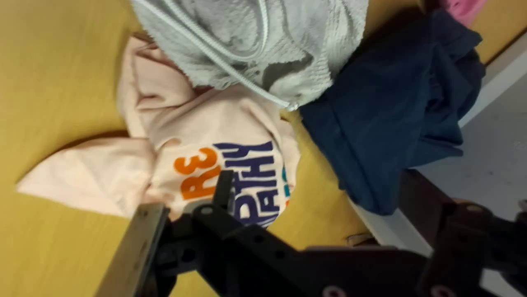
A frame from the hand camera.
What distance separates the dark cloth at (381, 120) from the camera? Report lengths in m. Looks like 0.302 m.
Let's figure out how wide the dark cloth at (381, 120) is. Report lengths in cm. 20.0 cm
